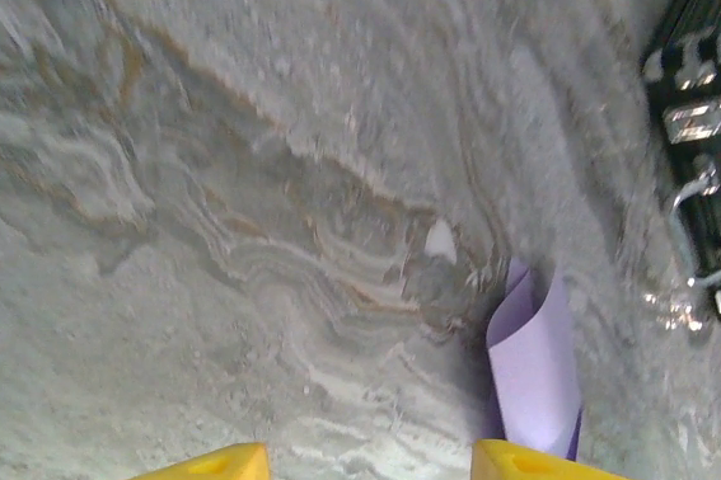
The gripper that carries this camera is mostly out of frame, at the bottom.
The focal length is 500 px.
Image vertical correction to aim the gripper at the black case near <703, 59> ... up
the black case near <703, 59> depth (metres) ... 0.34
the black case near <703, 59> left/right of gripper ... right
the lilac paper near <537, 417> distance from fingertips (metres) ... 0.17
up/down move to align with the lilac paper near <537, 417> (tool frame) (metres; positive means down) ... 0.09
